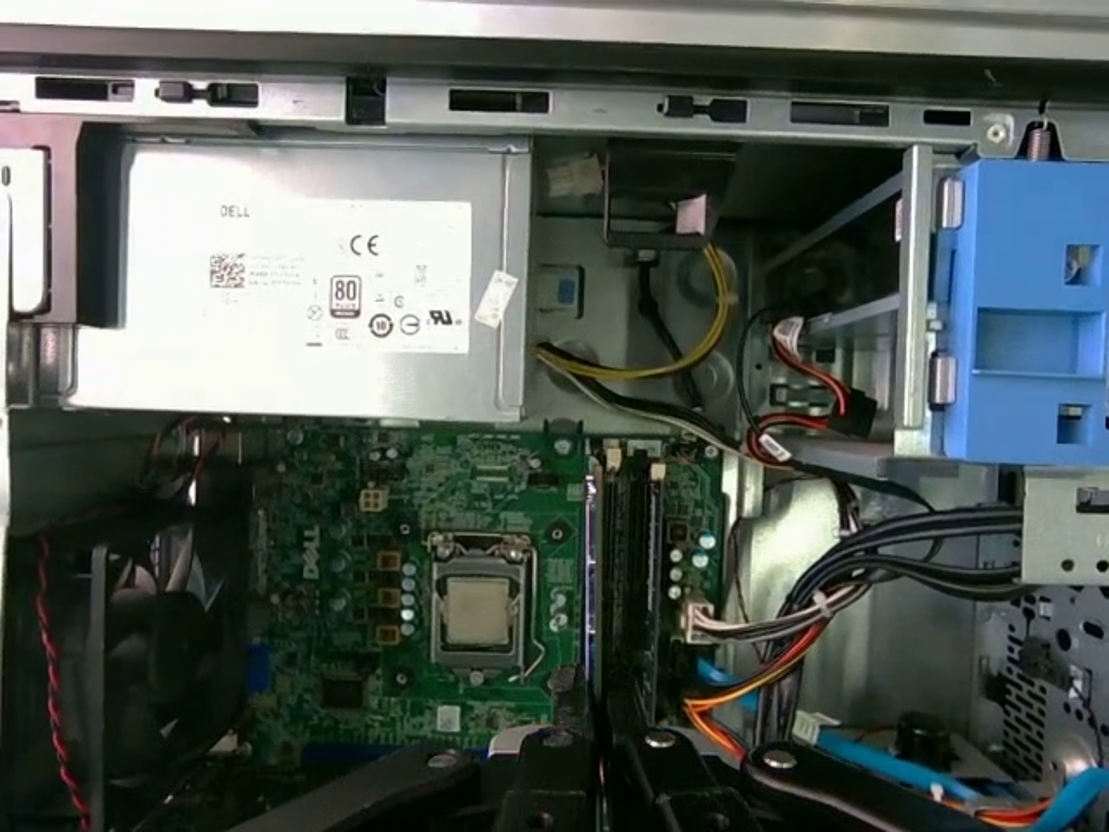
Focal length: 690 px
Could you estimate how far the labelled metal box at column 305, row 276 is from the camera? Roughly 19.4 centimeters.
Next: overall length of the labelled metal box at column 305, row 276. Looks like 11.6 centimeters.
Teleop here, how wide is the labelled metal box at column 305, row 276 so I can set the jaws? Best guess: 7.7 centimeters.
